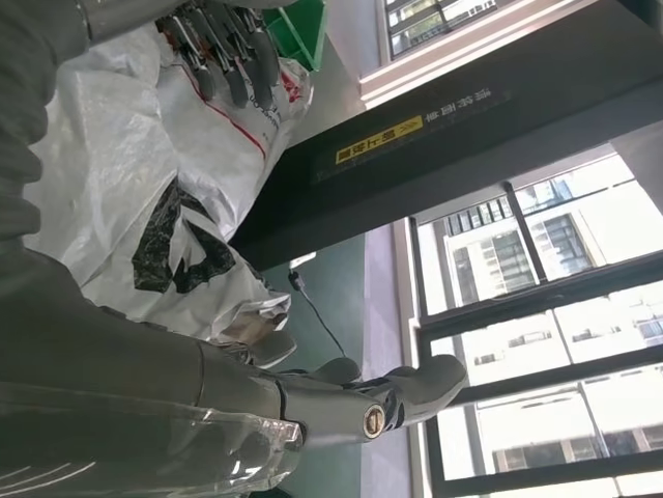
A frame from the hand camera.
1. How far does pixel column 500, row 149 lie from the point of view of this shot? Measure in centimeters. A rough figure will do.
I'd say 31 cm.
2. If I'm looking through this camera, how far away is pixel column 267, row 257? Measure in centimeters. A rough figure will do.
The depth is 39 cm.
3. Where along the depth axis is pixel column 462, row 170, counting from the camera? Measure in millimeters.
320 mm, roughly.
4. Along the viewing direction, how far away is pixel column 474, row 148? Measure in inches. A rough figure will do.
Estimated at 12 in.
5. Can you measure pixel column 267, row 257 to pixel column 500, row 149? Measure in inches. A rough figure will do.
Just about 8 in.
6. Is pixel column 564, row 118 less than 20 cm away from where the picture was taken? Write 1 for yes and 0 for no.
0
